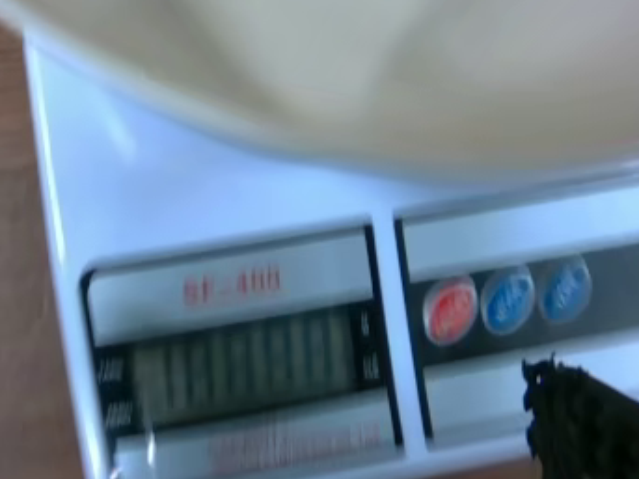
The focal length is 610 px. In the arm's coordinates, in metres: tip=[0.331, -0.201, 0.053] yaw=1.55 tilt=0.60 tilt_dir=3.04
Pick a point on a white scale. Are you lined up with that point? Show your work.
White scale: at (308, 306)
Spot straight below the gripper: (246, 352)
Error right in the image ≈ 0.014 m
Error up in the image ≈ 0.010 m
Image right, in the arm's axes = (cos(yaw), sin(yaw)) = (cos(1.55), sin(1.55)) = (0.021, 1.000)
Image up, in the arm's axes = (-sin(yaw), cos(yaw)) = (-1.000, 0.021)
Move = error right · image right + error up · image up = 0.014 · (0.021, 1.000) + 0.010 · (-1.000, 0.021) = (-0.010, 0.014) m
Goal = tip + move = (0.331, -0.201) + (-0.010, 0.014) = (0.321, -0.187) m
Distance to move = √((-0.010)² + 0.014²) = 0.017 m
Lined up (within 0.02 m)? 0.017 < 0.02, so yes
